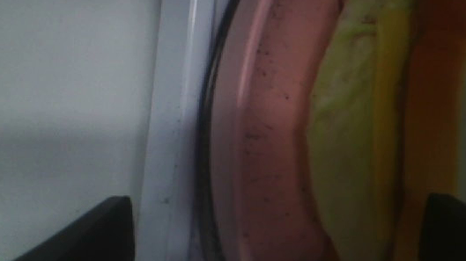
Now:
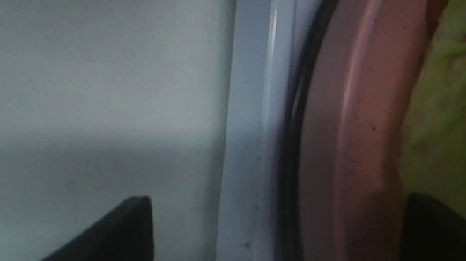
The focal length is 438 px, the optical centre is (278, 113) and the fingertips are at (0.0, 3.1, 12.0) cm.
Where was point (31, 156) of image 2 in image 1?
out of view
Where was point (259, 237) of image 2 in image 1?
[177, 193]
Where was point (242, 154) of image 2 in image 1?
[164, 128]
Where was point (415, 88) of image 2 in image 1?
[321, 63]
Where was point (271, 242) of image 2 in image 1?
[189, 196]
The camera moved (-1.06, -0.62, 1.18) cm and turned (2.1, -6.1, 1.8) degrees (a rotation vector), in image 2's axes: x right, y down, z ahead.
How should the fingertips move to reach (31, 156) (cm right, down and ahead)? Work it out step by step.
Same point in image 1: out of view, so can't triangulate
Depth by eye ~ 14.6 cm
Right of the camera = (x - centre x) * depth / focal length = (31 - 278) * 14.6 / 438 = -8.2 cm
Down from the camera = (y - centre y) * depth / focal length = (156 - 113) * 14.6 / 438 = 1.4 cm
Offset = (right, down, depth) - fingertips = (-8.2, 1.4, 14.6) - (0.0, 3.1, 12.0) = (-8.2, -1.7, 2.6) cm
Would closing now pinch that exact spot? no
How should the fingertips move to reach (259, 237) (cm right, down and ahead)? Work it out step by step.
Same point in image 1: (177, 193)
Lens distortion: small
Corrected for the turn = (177, 193) rotated by (-2.1, 6.1, -1.8) degrees = (227, 210)
Disparity in x = 227 - 259 = -32 px
Pixels from centre = 227 - 278 = -51 px
Depth = (focal length * move right - pixels from centre * move ahead) / disparity = (438 * (-1.06) - (-51) * 1.18) / (-32) = (-464.28 - (-60.18)) / (-32) = -404.1 / (-32) = 12.6 cm
Right of the camera = (x - centre x) * depth / focal length = (259 - 278) * 12.6 / 438 = -0.5 cm
Down from the camera = (y - centre y) * depth / focal length = (237 - 113) * 12.6 / 438 = 3.6 cm
Offset = (right, down, depth) - fingertips = (-0.5, 3.6, 12.6) - (0.0, 3.1, 12.0) = (-0.5, 0.5, 0.6) cm
Would closing now pinch that exact spot? yes
